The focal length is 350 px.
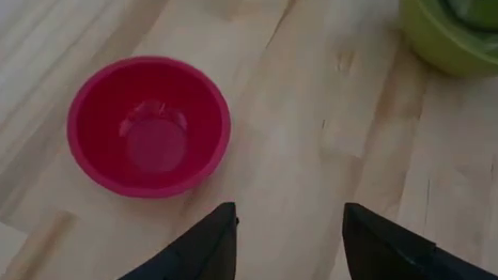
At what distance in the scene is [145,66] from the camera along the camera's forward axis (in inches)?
11.35

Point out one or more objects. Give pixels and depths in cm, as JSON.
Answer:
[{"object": "magenta bowl", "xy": [150, 126], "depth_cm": 30.4}]

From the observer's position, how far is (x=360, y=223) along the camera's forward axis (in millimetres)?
88

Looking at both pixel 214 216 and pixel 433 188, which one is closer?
pixel 214 216

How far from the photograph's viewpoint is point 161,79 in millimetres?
295

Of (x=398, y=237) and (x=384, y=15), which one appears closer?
(x=398, y=237)

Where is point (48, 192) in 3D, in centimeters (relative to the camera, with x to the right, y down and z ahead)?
(-16.0, 4.3, 28.0)

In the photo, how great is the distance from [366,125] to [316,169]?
0.258 ft

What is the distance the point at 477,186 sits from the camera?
354 millimetres

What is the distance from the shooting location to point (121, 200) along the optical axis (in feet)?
0.942

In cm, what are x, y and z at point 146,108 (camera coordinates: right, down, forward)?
(-8.7, -2.6, 30.2)

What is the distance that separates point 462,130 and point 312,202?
207 millimetres

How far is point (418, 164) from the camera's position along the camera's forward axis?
35.3 cm

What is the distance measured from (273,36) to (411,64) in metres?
0.169

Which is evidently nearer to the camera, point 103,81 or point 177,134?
point 103,81

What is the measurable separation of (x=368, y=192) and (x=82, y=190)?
256mm

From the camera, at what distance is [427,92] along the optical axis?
0.395 metres

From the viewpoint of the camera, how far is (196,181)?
25.4 cm
